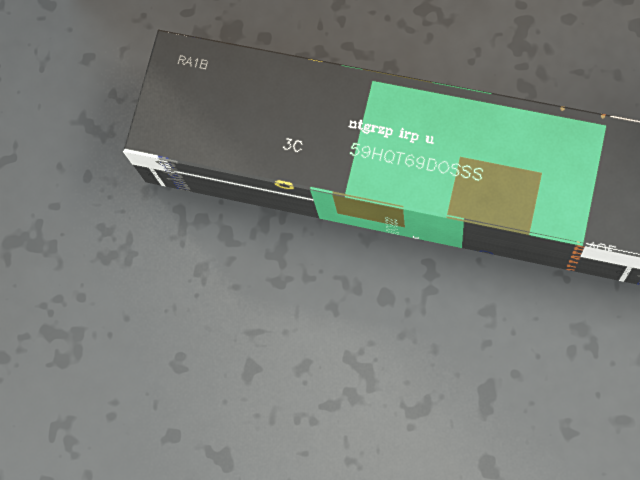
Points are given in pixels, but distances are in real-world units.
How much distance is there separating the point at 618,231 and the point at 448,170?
0.183 ft

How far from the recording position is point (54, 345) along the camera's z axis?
44.0 cm

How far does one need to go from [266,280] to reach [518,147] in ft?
0.319

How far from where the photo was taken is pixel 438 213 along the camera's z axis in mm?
404

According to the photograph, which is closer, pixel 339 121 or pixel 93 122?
pixel 339 121

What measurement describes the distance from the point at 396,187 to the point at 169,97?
81 mm

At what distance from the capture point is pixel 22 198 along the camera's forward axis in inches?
17.91

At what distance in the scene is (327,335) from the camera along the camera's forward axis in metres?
0.433

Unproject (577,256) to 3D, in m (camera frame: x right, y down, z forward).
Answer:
(0.082, 0.005, 0.411)

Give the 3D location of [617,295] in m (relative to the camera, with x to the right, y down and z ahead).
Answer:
(0.099, 0.018, 0.428)

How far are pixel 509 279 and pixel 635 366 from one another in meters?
0.050

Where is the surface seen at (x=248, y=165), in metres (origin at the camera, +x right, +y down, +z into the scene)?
(-0.023, -0.024, 0.413)

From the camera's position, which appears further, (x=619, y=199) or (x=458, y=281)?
(x=458, y=281)

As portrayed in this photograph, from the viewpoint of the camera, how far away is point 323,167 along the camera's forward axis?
41.1 centimetres

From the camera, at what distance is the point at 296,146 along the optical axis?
1.356 ft

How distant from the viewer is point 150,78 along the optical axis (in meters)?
0.424

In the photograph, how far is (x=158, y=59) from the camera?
0.425 meters

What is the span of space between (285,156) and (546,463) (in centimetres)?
13.0

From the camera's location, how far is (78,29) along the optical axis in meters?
0.470

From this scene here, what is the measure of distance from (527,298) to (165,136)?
0.430 ft
